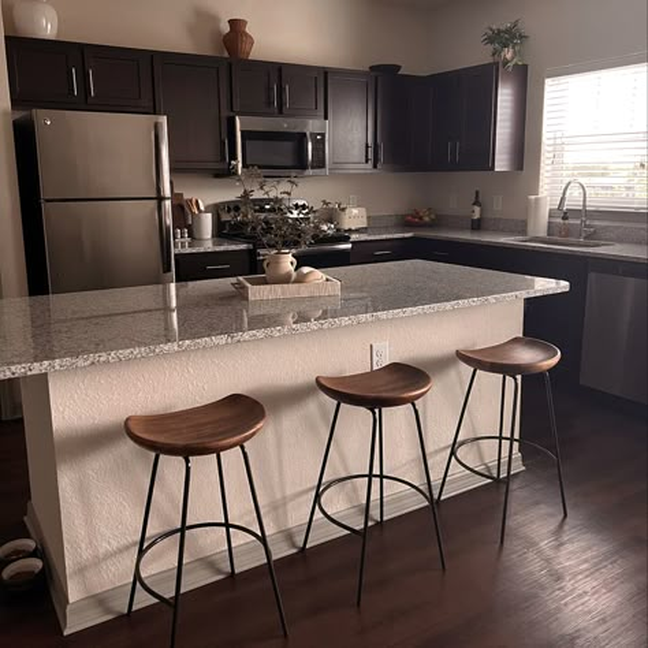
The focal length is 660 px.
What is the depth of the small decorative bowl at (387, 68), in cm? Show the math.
Endpoints: (368, 68), (401, 69)
Real span: about 25.1 cm
Span in pixels = sqrt((401 - 368)^2 + (69 - 68)^2) = 33 px
Distance from the camera = focal length * real span / span in pixels = 660 * 25.1 / 33 = 502.0 cm
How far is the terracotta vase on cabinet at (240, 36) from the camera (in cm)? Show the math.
Endpoints: (238, 18), (238, 59)
Real span: about 27.4 cm
Span in pixels = 59 - 18 = 41 px
Distance from the camera = focal length * real span / span in pixels = 660 * 27.4 / 41 = 441.1 cm
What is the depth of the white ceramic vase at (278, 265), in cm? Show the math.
Endpoints: (279, 251), (279, 284)
Real span: about 12.4 cm
Span in pixels = 284 - 251 = 33 px
Distance from the camera = focal length * real span / span in pixels = 660 * 12.4 / 33 = 248.0 cm
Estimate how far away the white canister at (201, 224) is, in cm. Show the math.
Endpoints: (202, 212), (201, 240)
Real span: about 19.5 cm
Span in pixels = sqrt((202 - 201)^2 + (240 - 212)^2) = 28 px
Distance from the camera = focal length * real span / span in pixels = 660 * 19.5 / 28 = 459.6 cm
